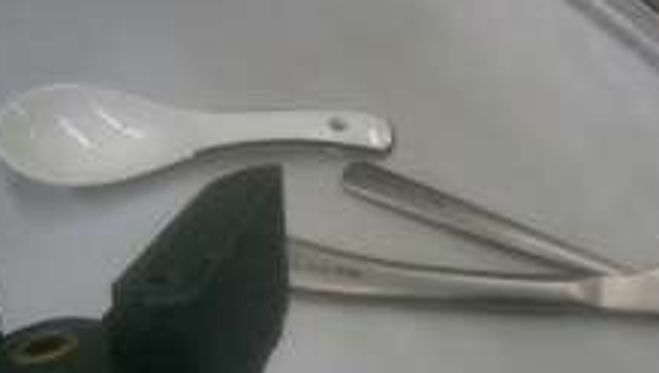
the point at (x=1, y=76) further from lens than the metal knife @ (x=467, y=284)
Yes.
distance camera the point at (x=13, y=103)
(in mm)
Its depth is about 241 millimeters.
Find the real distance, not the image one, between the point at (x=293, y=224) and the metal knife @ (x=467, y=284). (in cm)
Best guess: 6.4 centimeters.
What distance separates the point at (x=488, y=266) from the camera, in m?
It's roughly 0.209 meters from the lens.
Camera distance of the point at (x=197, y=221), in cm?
Around 8.5 centimeters.
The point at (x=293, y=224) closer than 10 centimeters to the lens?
No.
